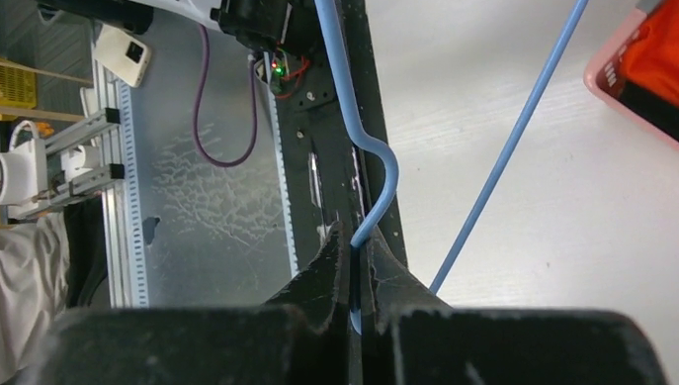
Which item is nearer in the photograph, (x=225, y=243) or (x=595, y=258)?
(x=595, y=258)

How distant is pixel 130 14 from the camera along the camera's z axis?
74.4 cm

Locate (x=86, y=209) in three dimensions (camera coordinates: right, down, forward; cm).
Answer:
(-57.8, 3.8, 100.6)

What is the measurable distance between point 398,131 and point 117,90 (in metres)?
0.609

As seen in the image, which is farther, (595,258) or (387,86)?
(387,86)

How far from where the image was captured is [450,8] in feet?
1.514

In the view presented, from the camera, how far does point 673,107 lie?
0.968ft

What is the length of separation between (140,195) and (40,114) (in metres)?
1.650

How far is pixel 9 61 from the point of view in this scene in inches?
105.29

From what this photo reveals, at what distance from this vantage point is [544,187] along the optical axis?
0.409 meters

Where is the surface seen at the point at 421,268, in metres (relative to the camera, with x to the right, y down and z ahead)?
(0.094, 0.086, 0.485)

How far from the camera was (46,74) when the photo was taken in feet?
8.411

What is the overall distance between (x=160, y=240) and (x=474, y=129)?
564 millimetres

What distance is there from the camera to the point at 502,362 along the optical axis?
32 millimetres

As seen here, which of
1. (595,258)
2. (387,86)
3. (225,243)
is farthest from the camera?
(225,243)

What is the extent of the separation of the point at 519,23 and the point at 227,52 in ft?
1.410

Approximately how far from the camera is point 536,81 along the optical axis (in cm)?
41.1
